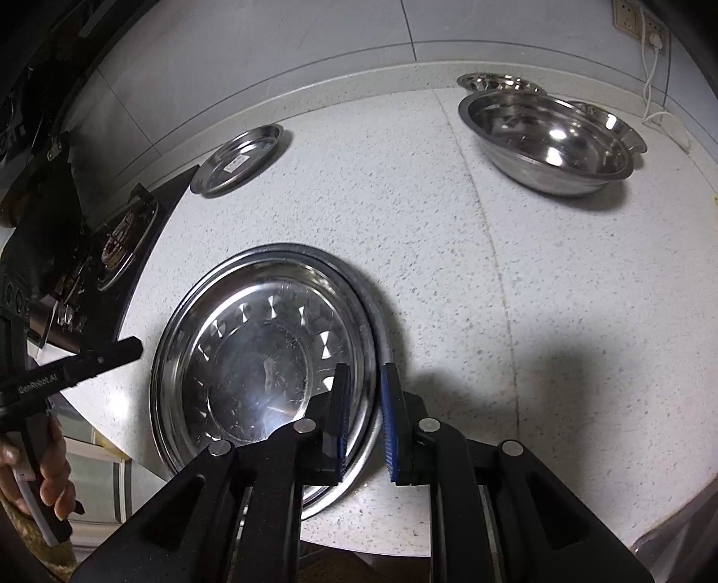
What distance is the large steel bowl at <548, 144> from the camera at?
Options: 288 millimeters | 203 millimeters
203 millimeters
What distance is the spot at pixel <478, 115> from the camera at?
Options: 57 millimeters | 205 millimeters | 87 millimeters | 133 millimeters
205 millimeters
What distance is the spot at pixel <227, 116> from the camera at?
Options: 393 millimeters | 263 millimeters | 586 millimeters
393 millimeters
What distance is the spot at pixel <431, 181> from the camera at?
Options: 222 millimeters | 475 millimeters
222 millimeters
